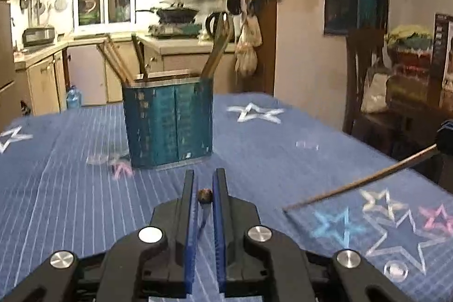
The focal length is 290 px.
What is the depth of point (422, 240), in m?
0.24
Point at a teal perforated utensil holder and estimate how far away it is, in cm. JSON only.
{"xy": [168, 125], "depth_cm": 43.7}
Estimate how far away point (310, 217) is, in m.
0.32
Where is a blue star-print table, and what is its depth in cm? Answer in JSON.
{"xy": [42, 213], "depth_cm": 32.2}
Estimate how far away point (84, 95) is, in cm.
290.5
